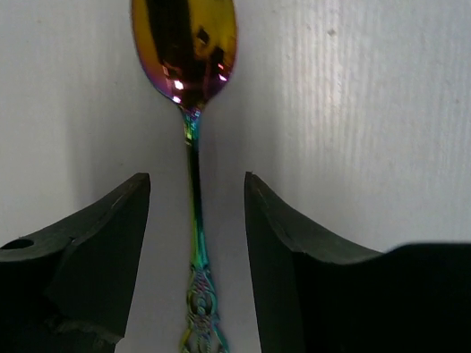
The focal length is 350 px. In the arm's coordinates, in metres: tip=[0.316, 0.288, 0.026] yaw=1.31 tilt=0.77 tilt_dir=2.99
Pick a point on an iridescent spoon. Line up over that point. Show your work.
Iridescent spoon: pixel (181, 4)
Spot straight below the gripper: (199, 177)
Offset right in the image ≈ -0.004 m
Offset up in the image ≈ 0.070 m
Image right, in the arm's axes = (cos(yaw), sin(yaw)) = (cos(1.31), sin(1.31)) = (0.258, 0.966)
Image up, in the arm's axes = (-sin(yaw), cos(yaw)) = (-0.966, 0.258)
Move = offset right × image right + offset up × image up = -0.004 × (0.258, 0.966) + 0.070 × (-0.966, 0.258) = (-0.069, 0.014) m
Target = tip + move = (0.316, 0.288) + (-0.069, 0.014) = (0.247, 0.302) m
Length of the move = √((-0.069)² + 0.014²) = 0.070 m
Lined up to begin with (within 0.02 m)? 0.070 ≥ 0.02, so no
